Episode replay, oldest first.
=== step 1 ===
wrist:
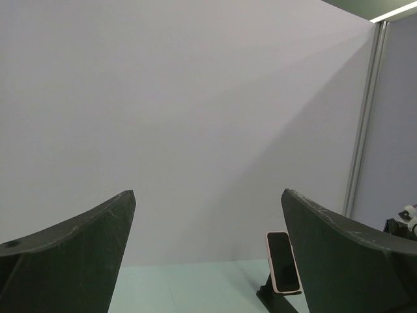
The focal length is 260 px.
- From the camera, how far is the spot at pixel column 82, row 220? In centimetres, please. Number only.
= 9.6
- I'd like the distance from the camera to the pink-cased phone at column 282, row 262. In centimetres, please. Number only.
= 65.9
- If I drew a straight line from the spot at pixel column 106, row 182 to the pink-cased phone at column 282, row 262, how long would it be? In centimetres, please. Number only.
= 51.6
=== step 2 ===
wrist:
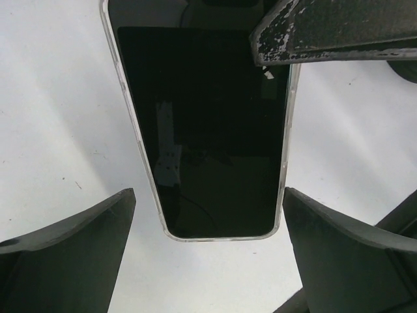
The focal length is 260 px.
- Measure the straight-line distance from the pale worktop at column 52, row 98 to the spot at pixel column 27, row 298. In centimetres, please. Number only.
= 27.2
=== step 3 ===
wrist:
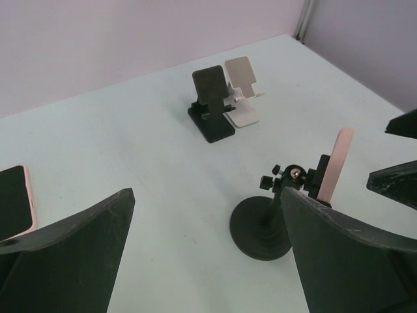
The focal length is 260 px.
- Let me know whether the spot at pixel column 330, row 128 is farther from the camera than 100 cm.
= No.
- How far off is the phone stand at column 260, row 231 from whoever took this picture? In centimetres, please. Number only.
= 42.8
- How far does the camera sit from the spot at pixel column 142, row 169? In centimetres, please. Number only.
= 50.5
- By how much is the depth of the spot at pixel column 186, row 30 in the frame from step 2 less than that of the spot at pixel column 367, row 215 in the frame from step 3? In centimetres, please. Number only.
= 37.1
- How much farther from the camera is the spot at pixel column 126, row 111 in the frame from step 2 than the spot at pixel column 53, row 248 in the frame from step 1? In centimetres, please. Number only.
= 21.9
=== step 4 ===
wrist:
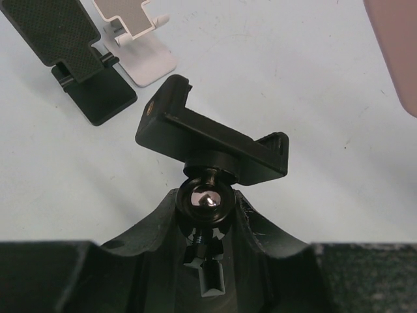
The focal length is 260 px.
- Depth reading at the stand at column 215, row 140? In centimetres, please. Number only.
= 11.2
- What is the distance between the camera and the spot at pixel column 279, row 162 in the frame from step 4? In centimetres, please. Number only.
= 12.7
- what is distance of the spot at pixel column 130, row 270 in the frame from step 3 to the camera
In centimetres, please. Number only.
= 39.1
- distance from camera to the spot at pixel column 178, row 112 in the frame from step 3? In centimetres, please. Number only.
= 60.7
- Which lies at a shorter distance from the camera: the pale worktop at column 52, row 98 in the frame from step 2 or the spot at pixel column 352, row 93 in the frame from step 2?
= pale worktop at column 52, row 98 in the frame from step 2
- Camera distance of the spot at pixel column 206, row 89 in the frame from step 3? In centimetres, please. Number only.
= 51.3
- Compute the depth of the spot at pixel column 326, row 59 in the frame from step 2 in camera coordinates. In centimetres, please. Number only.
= 9.5
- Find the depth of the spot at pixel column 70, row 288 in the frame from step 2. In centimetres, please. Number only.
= 8.3
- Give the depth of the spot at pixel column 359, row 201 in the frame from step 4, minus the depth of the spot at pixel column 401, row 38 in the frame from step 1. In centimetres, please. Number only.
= -60.8
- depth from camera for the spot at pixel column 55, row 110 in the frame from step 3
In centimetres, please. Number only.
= 59.0
